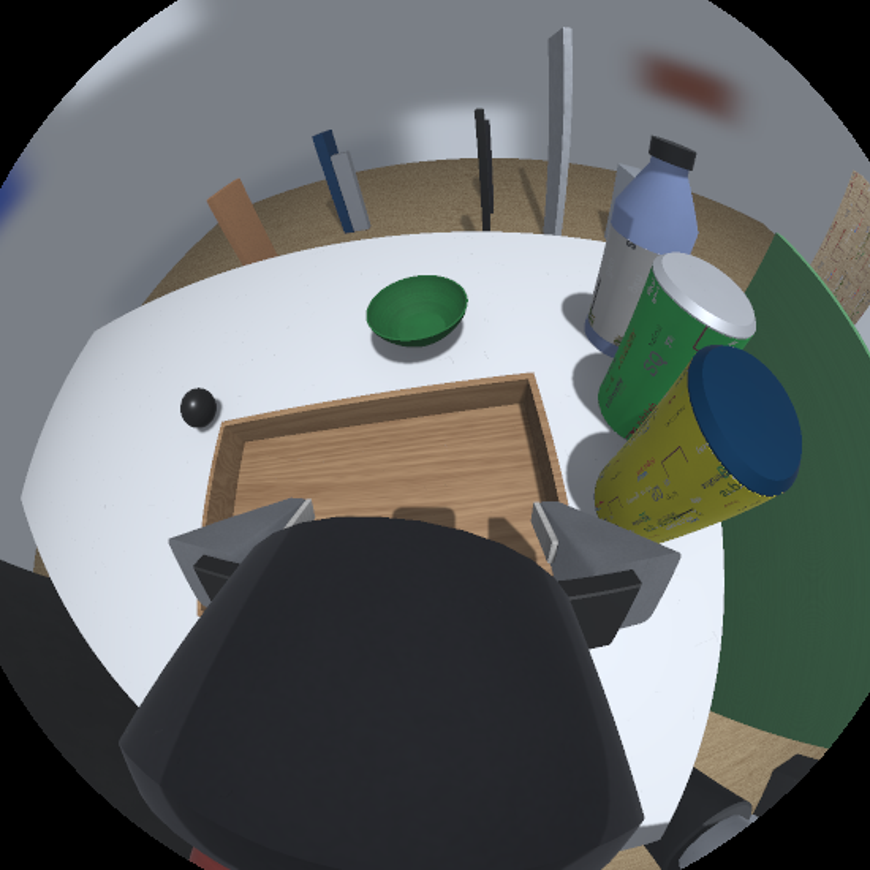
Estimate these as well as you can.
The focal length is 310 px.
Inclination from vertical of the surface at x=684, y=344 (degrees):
0
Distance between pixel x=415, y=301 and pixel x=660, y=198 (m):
0.220
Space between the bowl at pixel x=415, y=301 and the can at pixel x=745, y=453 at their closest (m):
0.145
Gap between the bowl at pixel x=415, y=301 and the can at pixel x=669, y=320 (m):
0.115
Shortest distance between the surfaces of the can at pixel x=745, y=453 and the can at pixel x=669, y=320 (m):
0.008
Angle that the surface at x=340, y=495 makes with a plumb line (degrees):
90
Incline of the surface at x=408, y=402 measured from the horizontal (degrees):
89
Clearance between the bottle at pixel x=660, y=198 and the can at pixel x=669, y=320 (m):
0.016
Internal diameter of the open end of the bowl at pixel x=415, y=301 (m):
0.082
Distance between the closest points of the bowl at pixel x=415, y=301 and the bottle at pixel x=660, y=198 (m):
0.104
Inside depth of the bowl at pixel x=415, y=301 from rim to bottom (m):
0.028
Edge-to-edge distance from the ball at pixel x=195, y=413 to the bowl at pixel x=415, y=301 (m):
0.171
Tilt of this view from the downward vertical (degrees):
28
